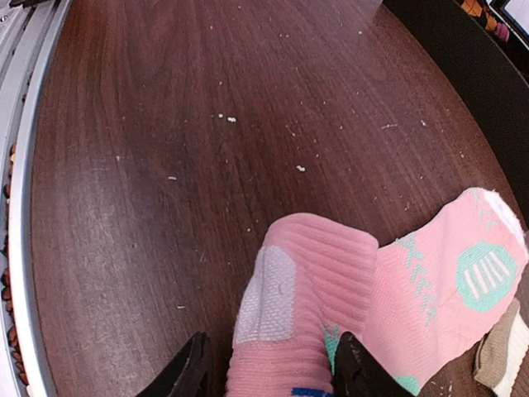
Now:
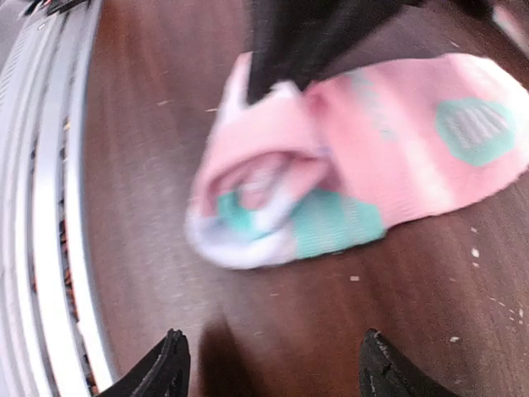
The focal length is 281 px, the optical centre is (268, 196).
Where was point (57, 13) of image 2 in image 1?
[21, 6]
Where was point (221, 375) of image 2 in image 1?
out of view
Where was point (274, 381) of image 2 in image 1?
out of view
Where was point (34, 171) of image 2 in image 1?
out of view
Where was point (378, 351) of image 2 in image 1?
on the gripper
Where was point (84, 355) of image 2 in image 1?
out of view
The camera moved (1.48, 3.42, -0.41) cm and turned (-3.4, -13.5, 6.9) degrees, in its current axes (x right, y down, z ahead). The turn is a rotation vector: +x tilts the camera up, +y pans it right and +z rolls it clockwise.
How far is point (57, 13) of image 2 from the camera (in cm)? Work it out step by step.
Match in image 1: (21, 6)
Lens distortion: too large to triangulate
Estimated depth: about 22.4 cm
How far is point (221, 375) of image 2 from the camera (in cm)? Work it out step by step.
Match in image 1: out of view, so can't triangulate
Estimated depth: about 10.3 cm
